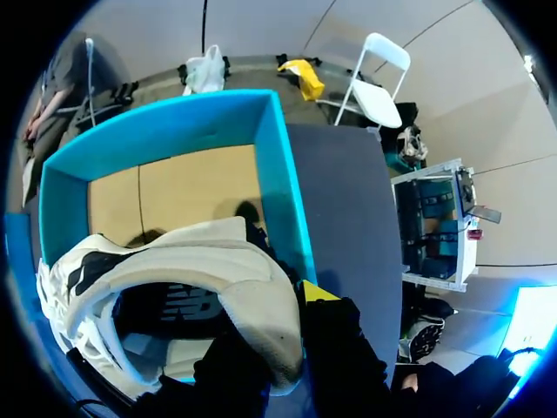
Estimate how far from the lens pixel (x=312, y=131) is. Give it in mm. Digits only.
344
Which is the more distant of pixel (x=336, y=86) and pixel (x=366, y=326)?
pixel (x=336, y=86)
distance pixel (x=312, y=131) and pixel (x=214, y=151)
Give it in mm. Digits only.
194
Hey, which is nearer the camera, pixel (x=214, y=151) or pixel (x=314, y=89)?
pixel (x=214, y=151)
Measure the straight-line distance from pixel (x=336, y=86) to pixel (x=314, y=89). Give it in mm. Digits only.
489
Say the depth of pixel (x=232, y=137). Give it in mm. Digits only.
252
